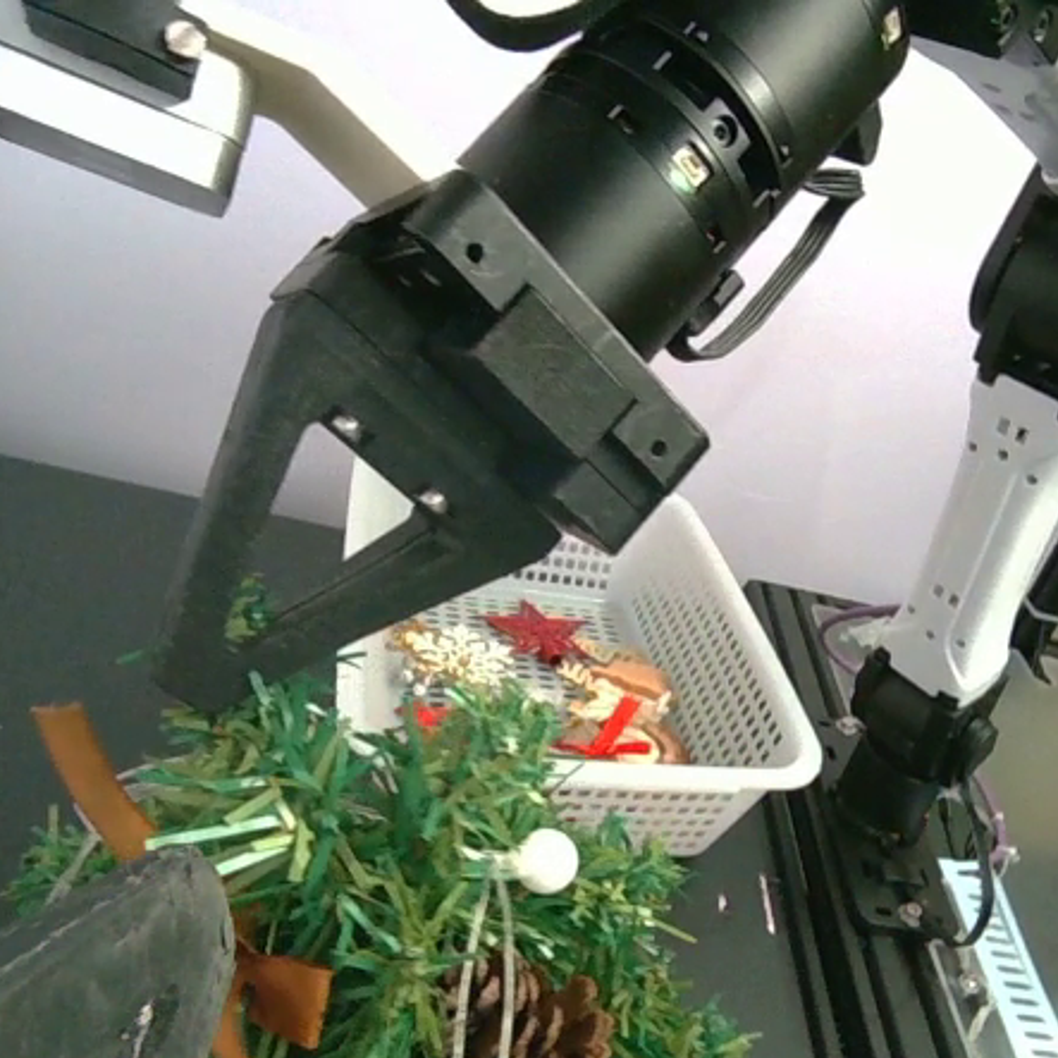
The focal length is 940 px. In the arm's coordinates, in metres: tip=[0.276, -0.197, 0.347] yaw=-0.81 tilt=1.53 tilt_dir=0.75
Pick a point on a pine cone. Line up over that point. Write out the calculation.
Pine cone: at (562, 1032)
Going straight down, the gripper lands: below the picture
Offset right in the picture: about 0.005 m
Offset up in the picture: about 0.067 m
Picture right, in the arm's axes = (cos(yaw), sin(yaw)) = (cos(-0.81), sin(-0.81)) = (0.689, -0.724)
Picture up, in the arm's axes = (-sin(yaw), cos(yaw)) = (0.724, 0.689)
Move = offset right * picture right + offset up * picture up = 0.005 * (0.689, -0.724) + 0.067 * (0.724, 0.689) = (0.052, 0.043) m
Goal = tip + move = (0.276, -0.197) + (0.052, 0.043) = (0.328, -0.154) m
Length of the move = sqrt(0.052^2 + 0.043^2) = 0.067 m
Lined up before moving (within 0.02 m)? 0.067 >= 0.02, so no
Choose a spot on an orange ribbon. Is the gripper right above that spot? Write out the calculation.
Orange ribbon: at (292, 989)
Going straight down, the gripper lands: below the picture
Offset right in the picture: about -0.050 m
Offset up in the picture: about 0.048 m
Picture right, in the arm's axes = (cos(yaw), sin(yaw)) = (cos(-0.81), sin(-0.81)) = (0.689, -0.724)
Picture up, in the arm's axes = (-sin(yaw), cos(yaw)) = (0.724, 0.689)
Move = offset right * picture right + offset up * picture up = -0.050 * (0.689, -0.724) + 0.048 * (0.724, 0.689) = (0.000, 0.069) m
Goal = tip + move = (0.276, -0.197) + (0.000, 0.069) = (0.276, -0.128) m
Length of the move = sqrt(0.000^2 + 0.069^2) = 0.069 m
Lined up (within 0.02 m)? 0.069 >= 0.02, so no
